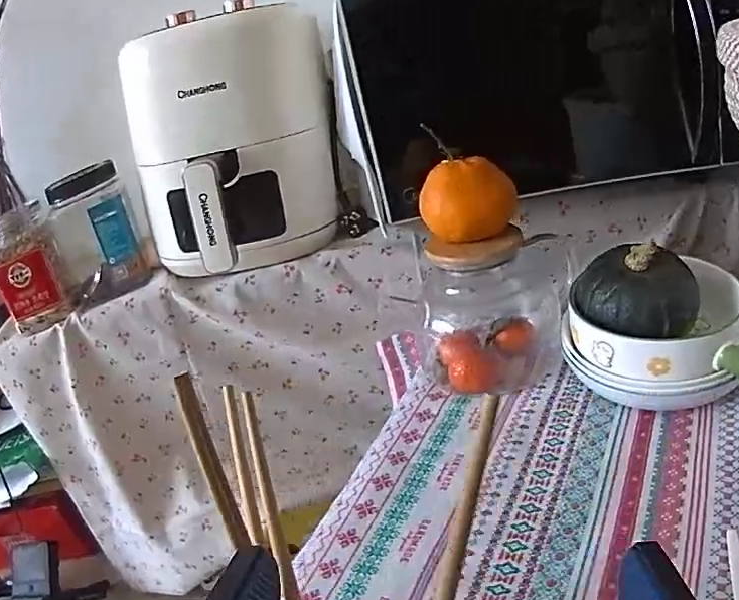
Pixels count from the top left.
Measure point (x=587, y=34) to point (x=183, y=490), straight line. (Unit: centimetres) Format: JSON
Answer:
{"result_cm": 67.3}
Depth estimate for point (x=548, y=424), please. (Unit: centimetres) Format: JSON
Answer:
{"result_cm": 46.7}
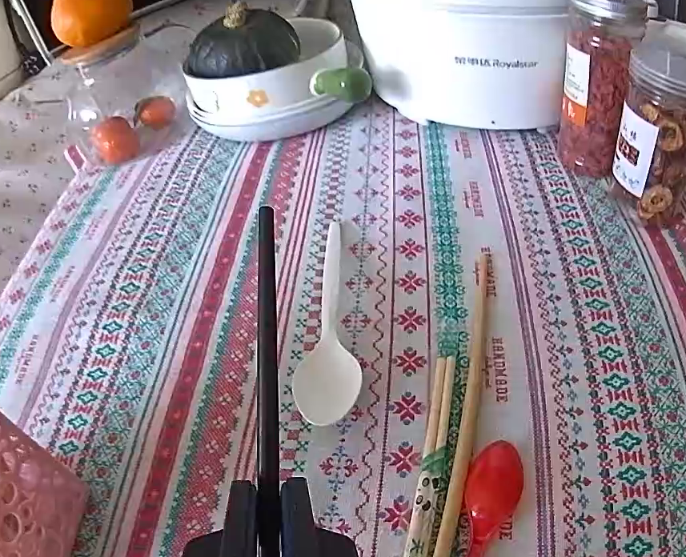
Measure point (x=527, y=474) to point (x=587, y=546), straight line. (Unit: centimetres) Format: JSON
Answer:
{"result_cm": 4.6}
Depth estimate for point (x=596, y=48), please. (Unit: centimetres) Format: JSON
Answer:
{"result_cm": 28.0}
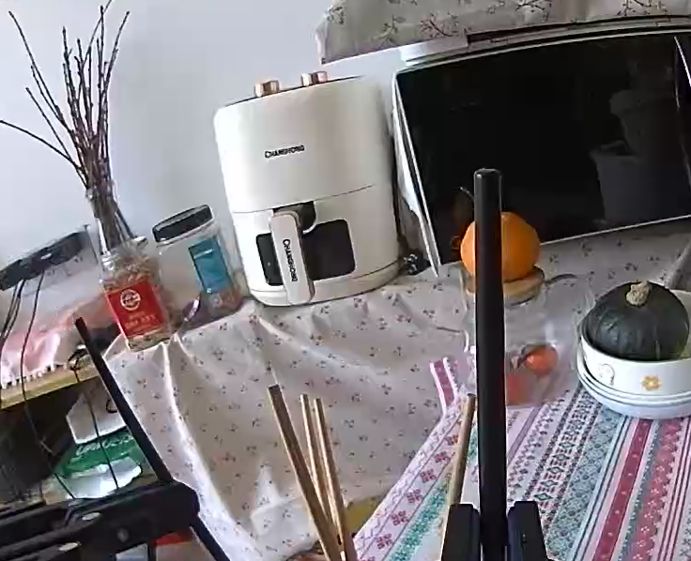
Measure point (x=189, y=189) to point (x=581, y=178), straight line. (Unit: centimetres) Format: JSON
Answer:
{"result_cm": 66.5}
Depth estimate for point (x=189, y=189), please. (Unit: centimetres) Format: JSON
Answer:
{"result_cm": 100.4}
